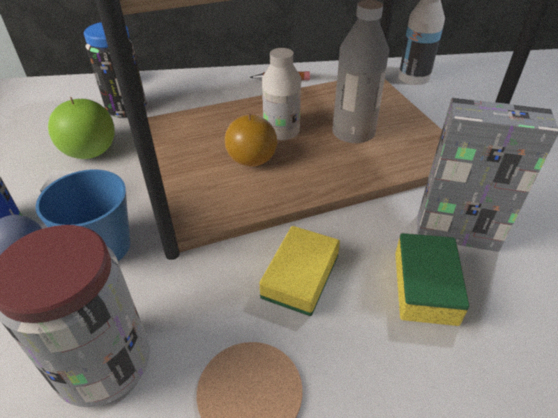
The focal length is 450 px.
Operator: depth from camera for the cup at pixel <88, 205>
Robot: 516mm.
Operator: depth from camera for the bottle at pixel <360, 76>
Robot: 569mm.
Operator: Camera distance of the box at pixel <484, 171>?
Robot: 445mm.
Operator: Find how much deeper the point at <447, 324> is than the jar at pixel <73, 314> in this image.
Robot: 135mm.
Operator: The point at <99, 66>: more than 400mm from the lens or not? Answer yes or no.
Robot: Yes.
Operator: In this picture, how far from the camera is the point at <270, 189>?
Robot: 569mm.
